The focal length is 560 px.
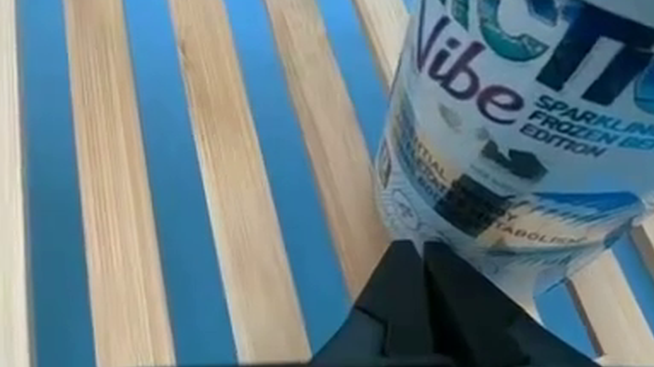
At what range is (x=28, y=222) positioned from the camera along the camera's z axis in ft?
0.426

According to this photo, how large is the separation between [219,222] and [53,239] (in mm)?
39

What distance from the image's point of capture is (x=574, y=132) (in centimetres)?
6.8

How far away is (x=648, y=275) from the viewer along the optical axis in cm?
13.9

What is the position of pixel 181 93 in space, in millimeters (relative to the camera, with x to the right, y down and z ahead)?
(-39, -25, 153)

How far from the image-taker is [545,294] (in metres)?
0.133

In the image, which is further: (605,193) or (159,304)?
(159,304)

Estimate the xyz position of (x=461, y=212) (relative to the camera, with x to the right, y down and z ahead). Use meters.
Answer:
(0.024, 0.005, 0.095)

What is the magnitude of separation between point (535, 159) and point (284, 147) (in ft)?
0.274

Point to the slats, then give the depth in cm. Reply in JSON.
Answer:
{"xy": [115, 118], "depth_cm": 14.1}

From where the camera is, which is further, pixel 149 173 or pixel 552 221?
pixel 149 173

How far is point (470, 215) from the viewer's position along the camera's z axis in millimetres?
94

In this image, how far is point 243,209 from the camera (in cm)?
13.3

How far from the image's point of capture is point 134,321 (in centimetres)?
12.0

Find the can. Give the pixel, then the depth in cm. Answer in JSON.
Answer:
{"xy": [591, 67], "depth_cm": 5.9}

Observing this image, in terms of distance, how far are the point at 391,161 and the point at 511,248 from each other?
0.098 feet

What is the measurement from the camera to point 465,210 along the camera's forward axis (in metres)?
0.094

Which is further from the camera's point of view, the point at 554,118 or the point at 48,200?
the point at 48,200
